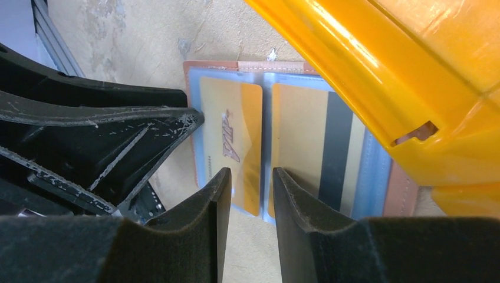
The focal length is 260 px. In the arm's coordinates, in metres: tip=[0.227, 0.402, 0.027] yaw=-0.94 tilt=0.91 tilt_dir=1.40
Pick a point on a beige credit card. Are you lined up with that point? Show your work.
Beige credit card: pixel (232, 98)
Where the gripper would land if it went straight down: (266, 165)
Gap right in the image ~ -0.027 m
Gap up in the image ~ 0.039 m
Image right, in the arm's axes = (cos(yaw), sin(yaw)) = (cos(-0.94), sin(-0.94)) = (0.590, -0.808)
Image up, in the arm's axes = (-sin(yaw), cos(yaw)) = (0.808, 0.590)
Move = gap right * image right + gap up * image up = -0.027 * (0.590, -0.808) + 0.039 * (0.808, 0.590) = (0.016, 0.045) m
Goal = tip + move = (0.227, 0.402) + (0.016, 0.045) = (0.243, 0.447) m
Length of the move = sqrt(0.016**2 + 0.045**2) = 0.048 m
Lined up (within 0.02 m)? 0.048 >= 0.02, so no
